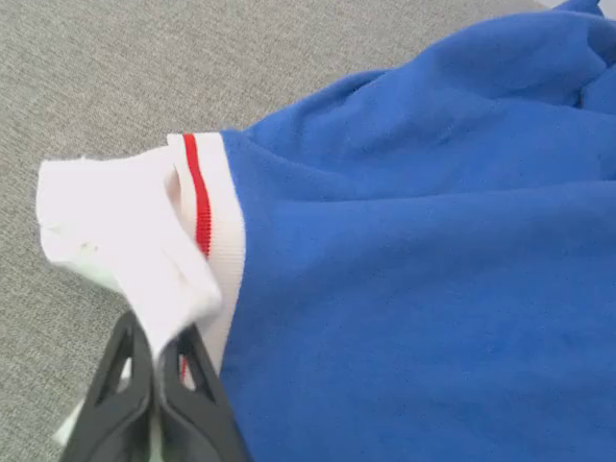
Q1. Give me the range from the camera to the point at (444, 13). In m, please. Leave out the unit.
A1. 0.32

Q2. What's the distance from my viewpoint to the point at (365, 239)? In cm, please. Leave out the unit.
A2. 17

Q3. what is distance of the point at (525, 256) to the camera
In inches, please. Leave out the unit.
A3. 8

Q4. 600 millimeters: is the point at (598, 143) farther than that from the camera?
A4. no

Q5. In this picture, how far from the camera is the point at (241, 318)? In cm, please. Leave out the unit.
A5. 15

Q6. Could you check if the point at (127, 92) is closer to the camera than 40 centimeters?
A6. yes

